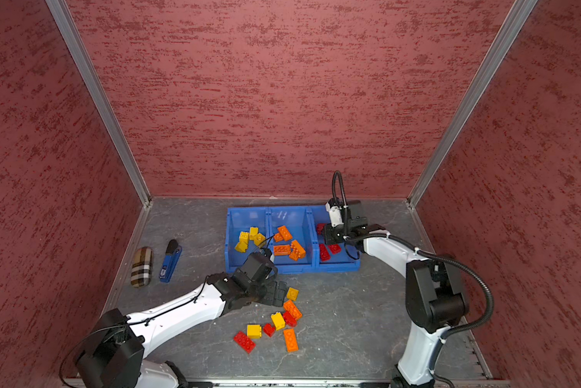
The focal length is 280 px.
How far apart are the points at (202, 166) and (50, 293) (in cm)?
65.8
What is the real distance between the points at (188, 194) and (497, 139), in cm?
113.9
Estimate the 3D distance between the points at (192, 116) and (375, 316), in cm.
91.2
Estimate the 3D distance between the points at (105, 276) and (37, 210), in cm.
37.1
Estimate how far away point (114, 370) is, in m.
0.417
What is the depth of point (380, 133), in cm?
102.0
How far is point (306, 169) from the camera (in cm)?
114.6
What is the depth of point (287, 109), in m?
0.939
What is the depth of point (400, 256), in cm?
59.5
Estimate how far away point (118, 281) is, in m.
1.041
